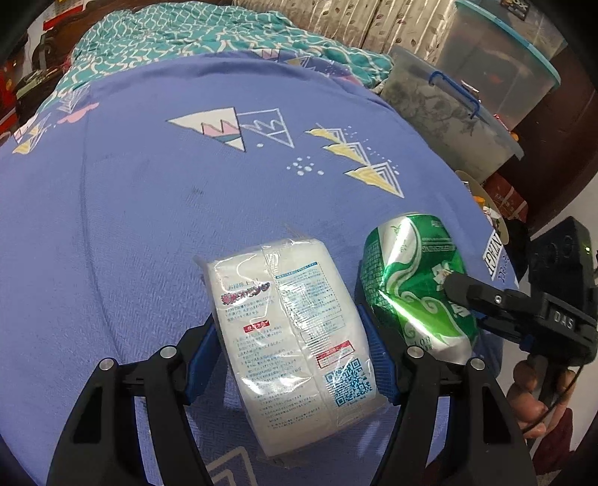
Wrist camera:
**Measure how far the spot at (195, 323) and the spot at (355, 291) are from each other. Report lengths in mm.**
~110 millimetres

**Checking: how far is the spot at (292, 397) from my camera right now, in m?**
~0.077 metres

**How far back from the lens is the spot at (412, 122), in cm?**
~51.9 centimetres

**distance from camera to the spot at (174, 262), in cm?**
~13.2 centimetres

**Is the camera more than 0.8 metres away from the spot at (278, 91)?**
no

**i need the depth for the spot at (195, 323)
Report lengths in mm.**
~118 millimetres

